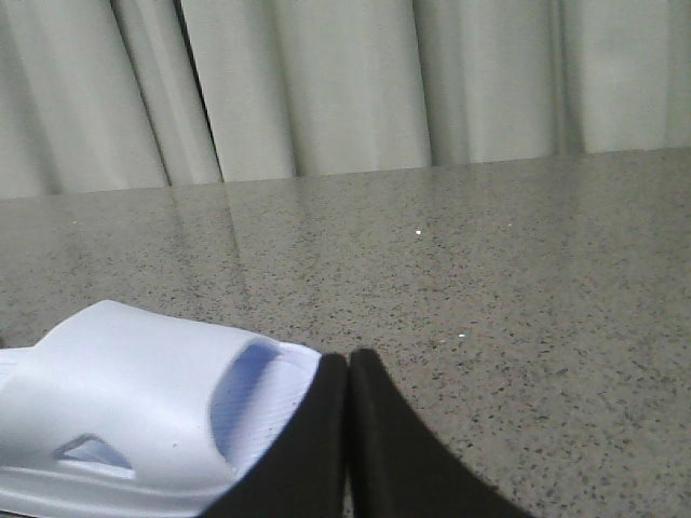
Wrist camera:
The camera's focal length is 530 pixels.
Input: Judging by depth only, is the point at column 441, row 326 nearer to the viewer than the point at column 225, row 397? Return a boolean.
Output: False
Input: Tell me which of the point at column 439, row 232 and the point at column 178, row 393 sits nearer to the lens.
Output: point at column 178, row 393
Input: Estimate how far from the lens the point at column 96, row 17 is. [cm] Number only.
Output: 61.9
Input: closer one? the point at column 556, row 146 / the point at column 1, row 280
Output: point at column 1, row 280
